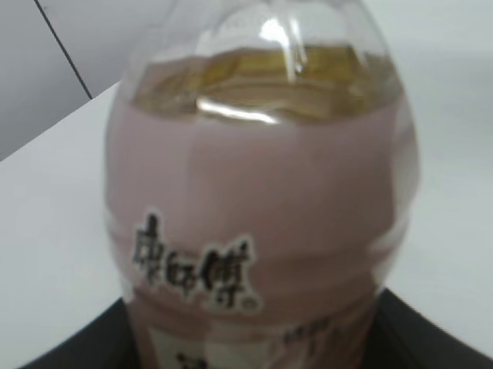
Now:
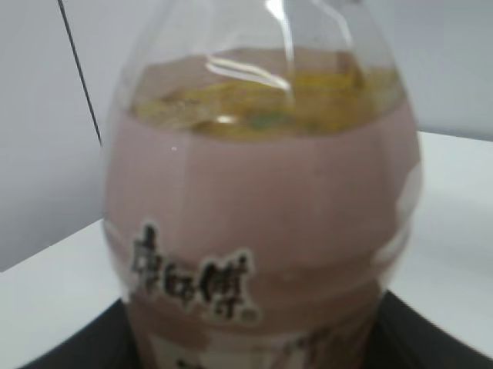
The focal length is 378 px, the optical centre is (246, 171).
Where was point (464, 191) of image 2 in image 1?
[450, 36]
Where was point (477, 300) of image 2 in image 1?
[462, 142]
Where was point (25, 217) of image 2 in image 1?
out of view
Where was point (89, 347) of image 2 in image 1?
on the gripper
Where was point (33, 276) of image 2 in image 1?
[2, 182]
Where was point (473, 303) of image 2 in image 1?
[457, 145]
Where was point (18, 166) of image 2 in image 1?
out of view
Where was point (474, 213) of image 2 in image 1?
[460, 56]
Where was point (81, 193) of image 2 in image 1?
[37, 94]
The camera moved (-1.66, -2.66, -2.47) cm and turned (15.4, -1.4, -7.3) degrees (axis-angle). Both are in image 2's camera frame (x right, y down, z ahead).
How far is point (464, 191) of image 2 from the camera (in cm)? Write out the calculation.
In image 1: (450, 36)
Lens distortion: small
Corrected for the turn = (450, 36) rotated by (-15.4, 1.4, 7.3) degrees = (461, 168)
Shift in y = 168 - 191 = -23 px
Pixels from centre = 168 - 171 = -3 px
Depth = (focal length * move down - pixels from centre * move ahead) / shift = (378 * (-2.66) - (-3) * (-2.47)) / (-23) = (-1005.48 - 7.41) / (-23) = -1012.89 / (-23) = 44.0 cm
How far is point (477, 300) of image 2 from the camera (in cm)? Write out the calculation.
In image 1: (462, 142)
Lens distortion: small
Corrected for the turn = (462, 142) rotated by (-15.4, 1.4, 7.3) degrees = (476, 274)
Shift in y = 274 - 300 = -26 px
Pixels from centre = 274 - 171 = 103 px
Depth = (focal length * move down - pixels from centre * move ahead) / shift = (378 * (-2.66) - 103 * (-2.47)) / (-26) = (-1005.48 - (-254.41)) / (-26) = -751.07 / (-26) = 28.9 cm
